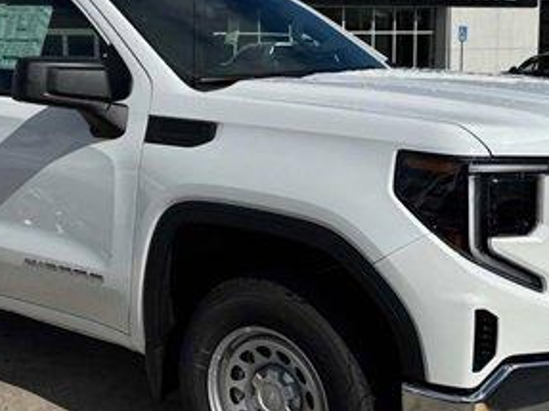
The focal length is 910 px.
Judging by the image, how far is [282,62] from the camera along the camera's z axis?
3968 mm

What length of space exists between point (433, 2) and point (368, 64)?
27.4 metres

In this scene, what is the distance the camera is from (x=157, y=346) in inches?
138

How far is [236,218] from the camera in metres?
3.13

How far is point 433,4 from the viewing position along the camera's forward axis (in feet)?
101

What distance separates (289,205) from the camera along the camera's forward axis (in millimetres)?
2982

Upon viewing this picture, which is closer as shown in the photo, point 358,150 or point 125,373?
point 358,150

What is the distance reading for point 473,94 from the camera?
130 inches

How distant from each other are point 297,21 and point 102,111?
140 cm

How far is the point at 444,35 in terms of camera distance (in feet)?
103

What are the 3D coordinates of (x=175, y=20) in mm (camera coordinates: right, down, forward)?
(-421, -785, 3815)

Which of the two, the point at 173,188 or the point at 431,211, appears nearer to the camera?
the point at 431,211

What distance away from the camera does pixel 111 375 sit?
4.68m

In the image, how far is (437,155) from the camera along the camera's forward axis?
8.97 feet

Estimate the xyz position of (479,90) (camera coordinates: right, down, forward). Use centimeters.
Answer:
(76, -43, 342)

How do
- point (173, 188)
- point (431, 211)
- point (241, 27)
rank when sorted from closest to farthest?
point (431, 211) → point (173, 188) → point (241, 27)

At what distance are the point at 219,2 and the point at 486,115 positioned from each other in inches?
67.9

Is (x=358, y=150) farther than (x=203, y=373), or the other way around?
(x=203, y=373)

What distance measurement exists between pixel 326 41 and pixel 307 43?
6.8 inches

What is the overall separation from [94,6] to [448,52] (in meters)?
28.6

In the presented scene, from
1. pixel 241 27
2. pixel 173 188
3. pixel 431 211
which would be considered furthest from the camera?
pixel 241 27

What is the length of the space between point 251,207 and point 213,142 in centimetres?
30

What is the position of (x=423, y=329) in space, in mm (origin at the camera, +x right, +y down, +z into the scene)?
(445, 370, 2779)
